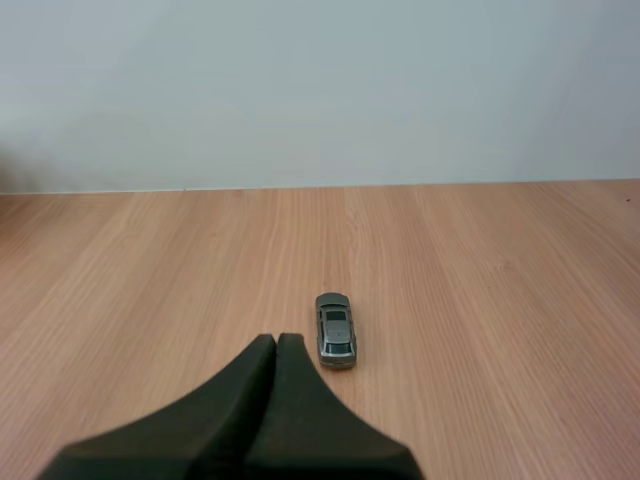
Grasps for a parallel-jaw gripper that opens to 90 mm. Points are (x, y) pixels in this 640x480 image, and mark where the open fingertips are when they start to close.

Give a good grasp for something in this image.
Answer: [[304, 333], [367, 328]]

